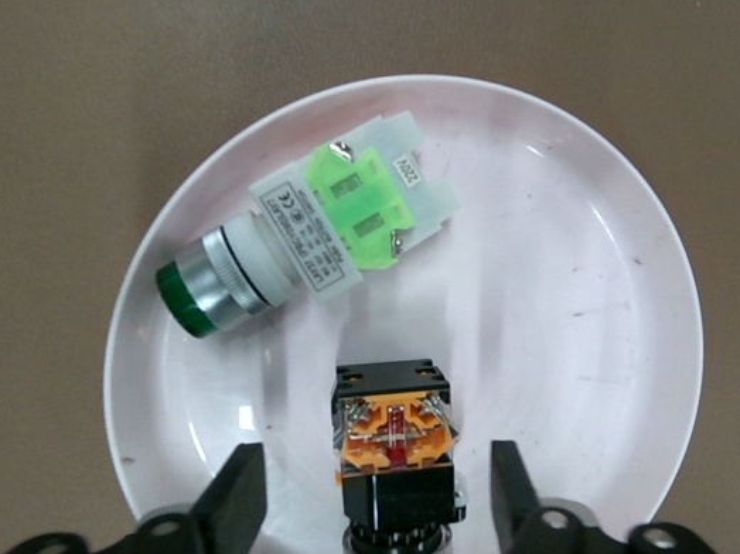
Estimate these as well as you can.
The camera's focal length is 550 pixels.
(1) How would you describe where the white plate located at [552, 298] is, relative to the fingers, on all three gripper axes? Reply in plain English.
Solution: From the current fingertip position, the white plate is reached by moving 5.9 centimeters right, 4.6 centimeters up and 3.0 centimeters forward.
